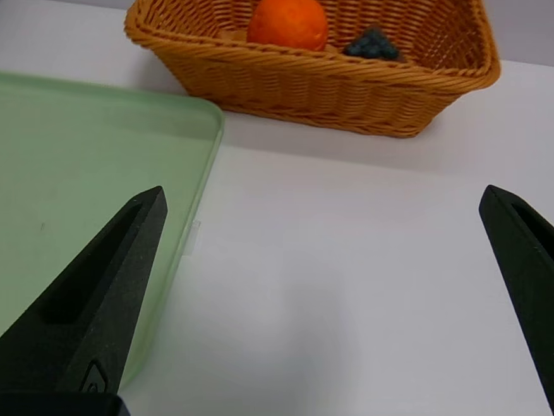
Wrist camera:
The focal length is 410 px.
how far away is point [44, 277] from the camera in this shot
(A) 80 millimetres
(B) 149 millimetres
(C) 43 millimetres
(D) 276 millimetres

(D)

Check whether point [46, 215] lies at a greater depth than point [422, 360].
(A) No
(B) Yes

(B)

Distance of point [46, 215] relative to point [44, 277]?
(A) 55 millimetres
(B) 26 millimetres
(C) 240 millimetres
(D) 114 millimetres

(A)

What distance is point [249, 287] from the camera at?
(A) 158 millimetres
(B) 89 millimetres
(C) 51 millimetres
(D) 280 millimetres

(D)

the depth at point [48, 24]?
(A) 925 millimetres
(B) 1752 millimetres
(C) 488 millimetres

(C)

Estimate the real-world distance between point [422, 360] and point [48, 24].
(A) 270 millimetres
(B) 527 millimetres
(C) 1030 millimetres

(B)

Say the depth of point [524, 368].
(A) 97 millimetres
(B) 156 millimetres
(C) 250 millimetres
(D) 402 millimetres

(C)

